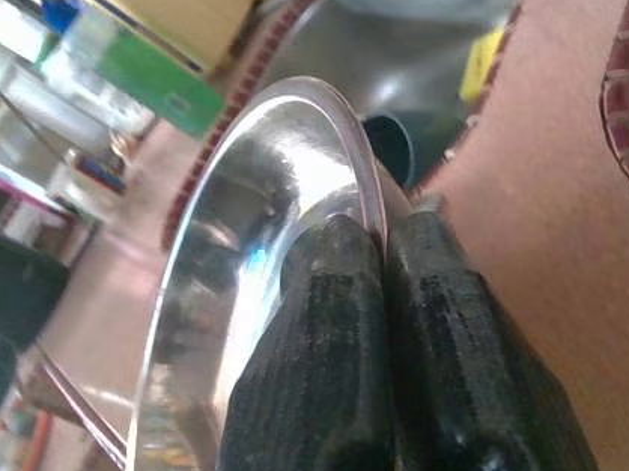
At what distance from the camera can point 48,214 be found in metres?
1.102

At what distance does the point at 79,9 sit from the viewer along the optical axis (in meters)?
0.615

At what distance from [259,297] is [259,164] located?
0.052 meters

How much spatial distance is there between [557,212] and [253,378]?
6.74 inches

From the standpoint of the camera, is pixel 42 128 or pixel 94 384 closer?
pixel 94 384

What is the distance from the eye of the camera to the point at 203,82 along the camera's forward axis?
709mm

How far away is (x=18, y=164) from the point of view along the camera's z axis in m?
0.946

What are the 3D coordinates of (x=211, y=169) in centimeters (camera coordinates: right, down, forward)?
(-3.5, -2.3, 20.6)

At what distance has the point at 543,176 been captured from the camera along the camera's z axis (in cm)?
22.1

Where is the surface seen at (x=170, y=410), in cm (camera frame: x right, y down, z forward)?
(-5.1, 6.2, 21.9)

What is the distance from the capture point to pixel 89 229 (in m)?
0.967

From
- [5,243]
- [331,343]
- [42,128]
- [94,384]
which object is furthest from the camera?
[42,128]

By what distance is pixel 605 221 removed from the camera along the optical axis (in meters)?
0.189

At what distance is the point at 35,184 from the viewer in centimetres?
95.8

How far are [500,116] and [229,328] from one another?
14.8 centimetres

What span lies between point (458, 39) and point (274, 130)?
48.3cm

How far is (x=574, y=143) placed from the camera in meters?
0.217

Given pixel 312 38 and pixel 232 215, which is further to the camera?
pixel 312 38

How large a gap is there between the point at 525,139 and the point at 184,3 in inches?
22.07

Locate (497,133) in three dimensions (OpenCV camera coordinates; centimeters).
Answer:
(8.0, -4.5, 25.8)

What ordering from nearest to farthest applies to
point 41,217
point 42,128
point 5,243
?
point 5,243
point 42,128
point 41,217

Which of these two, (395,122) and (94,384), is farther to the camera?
(94,384)

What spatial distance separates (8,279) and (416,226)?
85.7 cm
